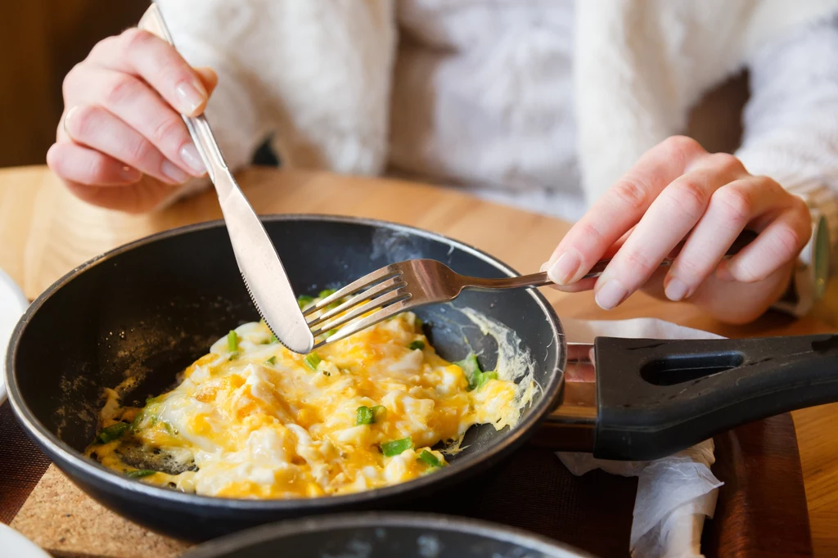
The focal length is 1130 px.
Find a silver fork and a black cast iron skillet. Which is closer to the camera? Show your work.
Silver fork: pixel (423, 291), depth ≈ 43.5 cm
Black cast iron skillet: pixel (212, 300), depth ≈ 50.7 cm
Compare the depths: 43.5 < 50.7
Closer: silver fork
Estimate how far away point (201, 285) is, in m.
0.504
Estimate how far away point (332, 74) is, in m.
0.696
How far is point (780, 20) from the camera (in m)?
0.687
